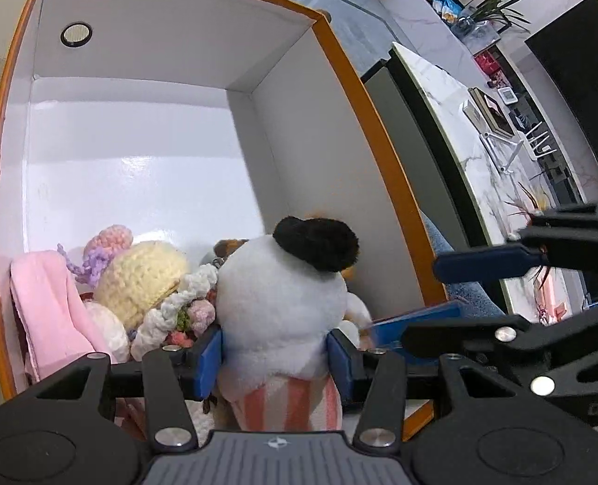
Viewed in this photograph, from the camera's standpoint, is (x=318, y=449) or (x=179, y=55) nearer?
(x=318, y=449)

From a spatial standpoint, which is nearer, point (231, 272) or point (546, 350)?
point (546, 350)

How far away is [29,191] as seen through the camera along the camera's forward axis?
0.173 meters

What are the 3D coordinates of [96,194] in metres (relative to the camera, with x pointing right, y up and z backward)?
(-0.136, 0.034, -0.204)

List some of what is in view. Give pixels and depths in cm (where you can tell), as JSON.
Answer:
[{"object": "crochet doll", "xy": [140, 275]}, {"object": "white plush", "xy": [282, 296], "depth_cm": 12.8}, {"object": "orange box", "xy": [391, 203]}]

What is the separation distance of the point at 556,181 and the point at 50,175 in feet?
6.039

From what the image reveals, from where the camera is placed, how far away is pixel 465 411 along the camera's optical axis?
6.1 cm

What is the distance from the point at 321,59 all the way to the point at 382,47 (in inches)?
56.64

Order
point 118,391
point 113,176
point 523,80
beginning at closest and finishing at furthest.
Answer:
1. point 118,391
2. point 113,176
3. point 523,80

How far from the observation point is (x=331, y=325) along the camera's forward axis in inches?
5.28

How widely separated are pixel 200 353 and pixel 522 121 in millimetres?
1823

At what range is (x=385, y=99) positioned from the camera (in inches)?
25.63

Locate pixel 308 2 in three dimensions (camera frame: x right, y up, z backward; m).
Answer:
(0.058, 1.052, -1.243)

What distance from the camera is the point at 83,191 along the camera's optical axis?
0.198 metres

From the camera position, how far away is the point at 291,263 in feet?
0.444

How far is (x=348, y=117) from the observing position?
0.813ft

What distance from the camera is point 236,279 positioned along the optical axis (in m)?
0.133

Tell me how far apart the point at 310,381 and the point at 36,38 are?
0.260 meters
